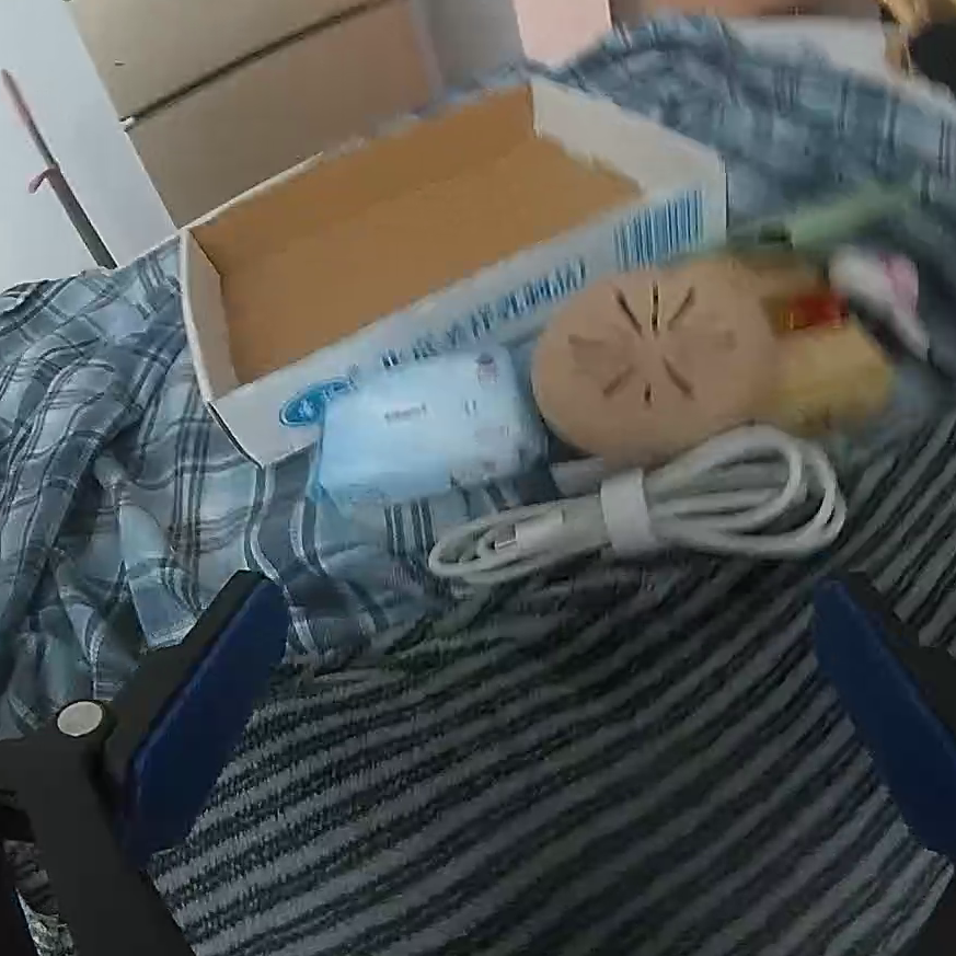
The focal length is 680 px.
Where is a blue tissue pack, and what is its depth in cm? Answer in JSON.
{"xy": [456, 421], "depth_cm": 22.3}
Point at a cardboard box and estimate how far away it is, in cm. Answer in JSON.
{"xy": [432, 238], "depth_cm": 36.0}
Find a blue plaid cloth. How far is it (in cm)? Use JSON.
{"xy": [79, 509], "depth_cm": 24.0}
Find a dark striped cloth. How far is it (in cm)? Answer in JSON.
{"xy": [590, 821], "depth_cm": 12.5}
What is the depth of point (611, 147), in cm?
36.2
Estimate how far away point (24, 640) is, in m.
0.182
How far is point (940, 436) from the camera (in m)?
0.187
